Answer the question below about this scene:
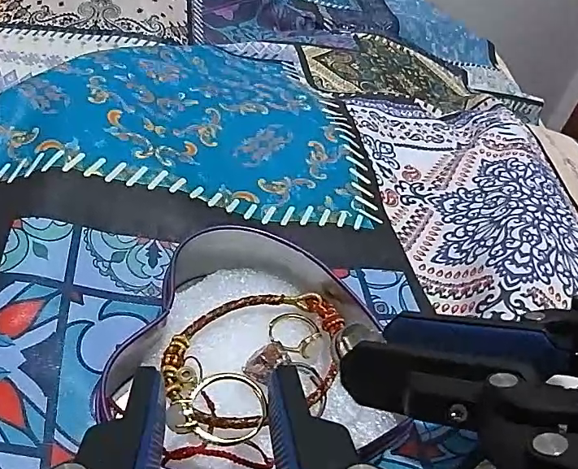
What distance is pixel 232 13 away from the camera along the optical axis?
0.596 metres

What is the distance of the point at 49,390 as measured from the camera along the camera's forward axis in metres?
0.149

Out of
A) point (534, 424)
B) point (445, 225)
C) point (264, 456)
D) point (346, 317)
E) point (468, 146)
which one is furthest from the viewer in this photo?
point (468, 146)

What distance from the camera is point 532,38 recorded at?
1.800 m

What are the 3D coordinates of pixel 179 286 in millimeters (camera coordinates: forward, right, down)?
(170, -38, 18)

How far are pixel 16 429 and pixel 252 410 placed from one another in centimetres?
7.8

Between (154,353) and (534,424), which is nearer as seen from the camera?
(534,424)

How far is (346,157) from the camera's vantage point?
0.985ft

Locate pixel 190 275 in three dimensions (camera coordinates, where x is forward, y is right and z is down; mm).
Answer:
(175, -35, 15)

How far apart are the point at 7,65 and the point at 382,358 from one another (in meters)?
0.454

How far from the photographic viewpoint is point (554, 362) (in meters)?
0.125

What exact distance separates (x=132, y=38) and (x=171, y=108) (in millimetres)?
245

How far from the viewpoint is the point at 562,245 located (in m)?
0.243

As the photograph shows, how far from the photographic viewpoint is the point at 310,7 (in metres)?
0.695

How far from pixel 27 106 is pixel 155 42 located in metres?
0.291

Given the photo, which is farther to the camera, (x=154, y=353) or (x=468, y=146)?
(x=468, y=146)

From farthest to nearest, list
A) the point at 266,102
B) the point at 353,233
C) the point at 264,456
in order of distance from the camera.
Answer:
the point at 266,102
the point at 353,233
the point at 264,456

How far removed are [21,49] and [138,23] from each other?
126 millimetres

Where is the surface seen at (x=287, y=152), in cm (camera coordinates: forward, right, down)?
(28.9, 0.0, -4.8)

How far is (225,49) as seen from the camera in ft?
1.437

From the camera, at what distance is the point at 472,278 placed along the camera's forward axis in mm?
235

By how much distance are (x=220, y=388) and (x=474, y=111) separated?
33.4 centimetres
